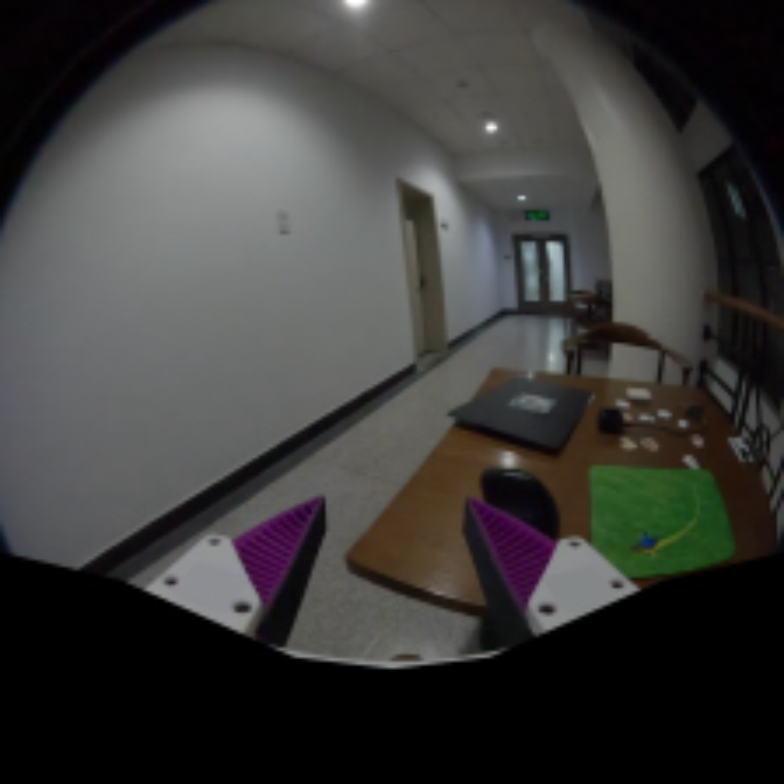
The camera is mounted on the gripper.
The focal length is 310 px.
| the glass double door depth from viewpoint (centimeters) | 563 |
